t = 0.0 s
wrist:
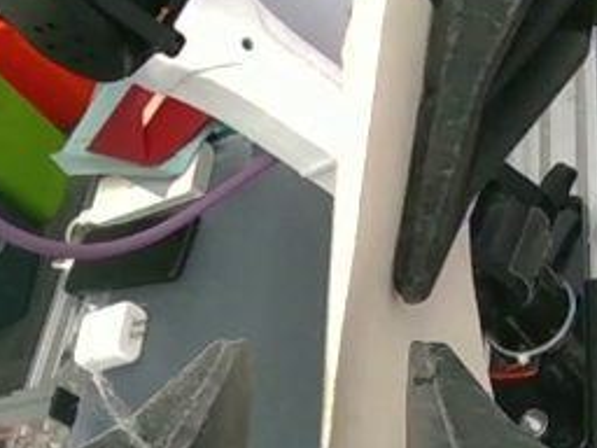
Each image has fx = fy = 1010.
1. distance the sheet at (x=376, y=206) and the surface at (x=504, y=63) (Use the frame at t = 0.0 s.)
I'd say 41 mm.
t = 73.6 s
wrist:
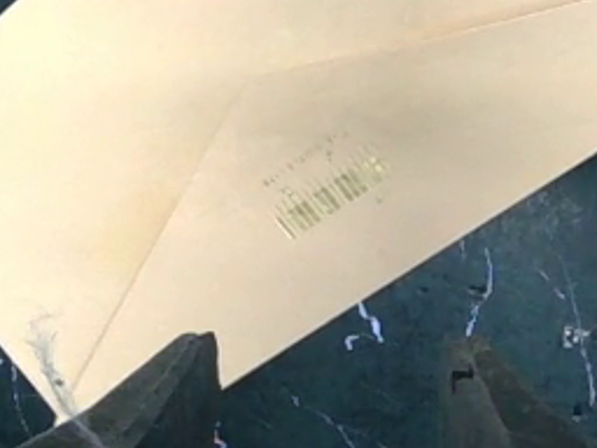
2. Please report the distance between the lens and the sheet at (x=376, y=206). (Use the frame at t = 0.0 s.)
165 mm.
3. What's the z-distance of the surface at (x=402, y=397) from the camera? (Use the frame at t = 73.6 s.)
The surface at (x=402, y=397) sits about 262 mm away.
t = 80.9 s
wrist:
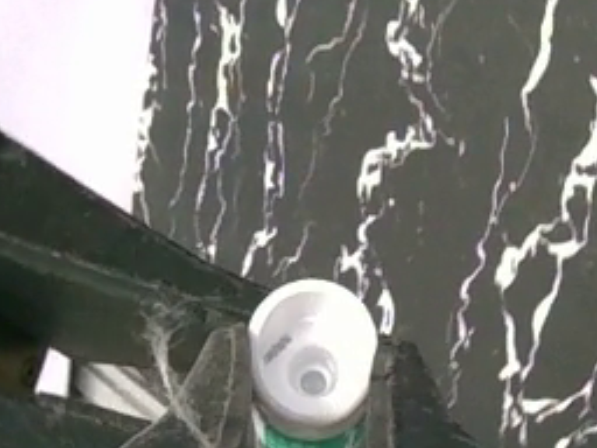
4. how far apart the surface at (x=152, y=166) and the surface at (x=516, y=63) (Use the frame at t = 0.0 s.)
Somewhere around 855 mm.
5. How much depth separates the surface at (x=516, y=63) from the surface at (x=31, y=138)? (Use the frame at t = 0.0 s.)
Roughly 2349 mm.
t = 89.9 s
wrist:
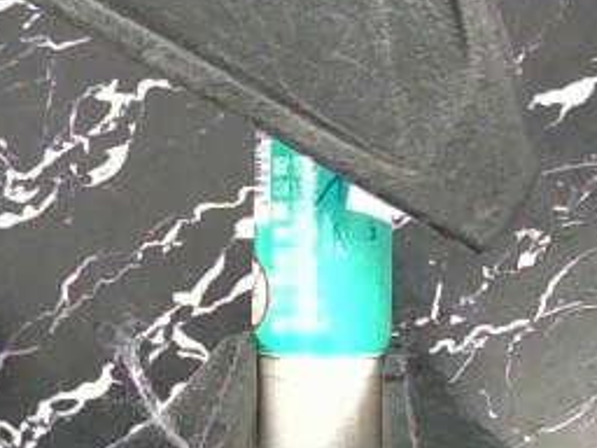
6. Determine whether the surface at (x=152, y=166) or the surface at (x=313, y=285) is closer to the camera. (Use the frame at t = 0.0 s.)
It's the surface at (x=313, y=285).
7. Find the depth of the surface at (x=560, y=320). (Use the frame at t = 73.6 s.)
Close to 243 mm.
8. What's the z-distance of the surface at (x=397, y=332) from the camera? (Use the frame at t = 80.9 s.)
Close to 529 mm.
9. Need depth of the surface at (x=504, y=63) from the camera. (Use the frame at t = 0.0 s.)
184 mm or so.
